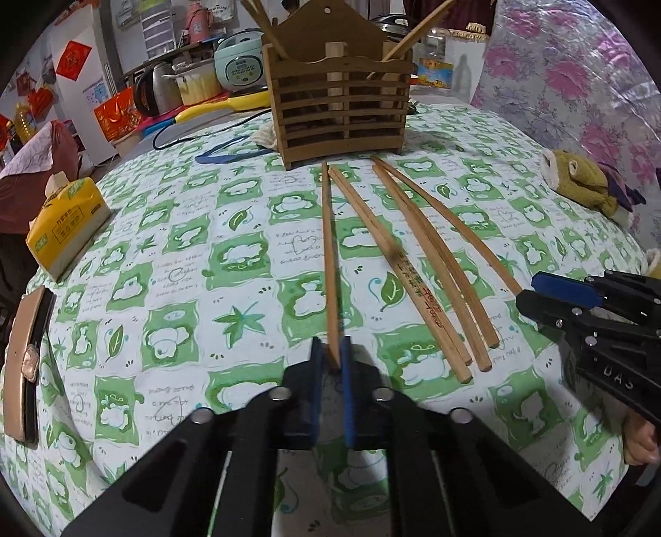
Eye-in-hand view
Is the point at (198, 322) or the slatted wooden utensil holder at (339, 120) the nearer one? the point at (198, 322)
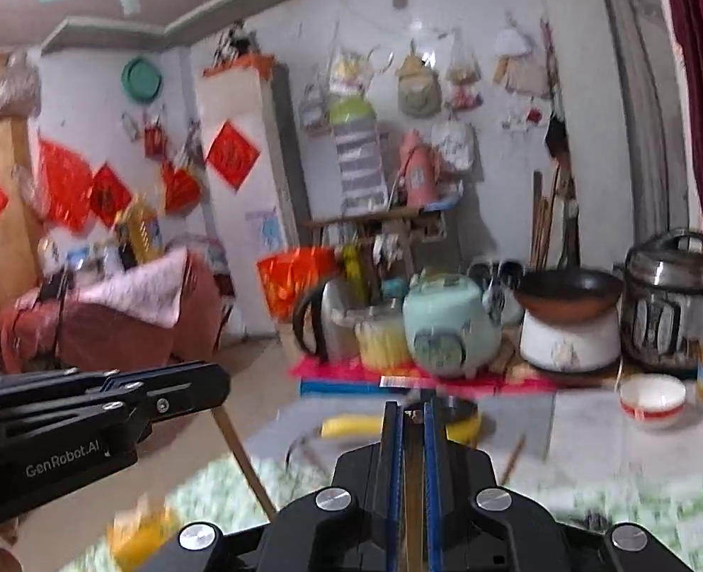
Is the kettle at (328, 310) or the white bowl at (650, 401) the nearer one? the white bowl
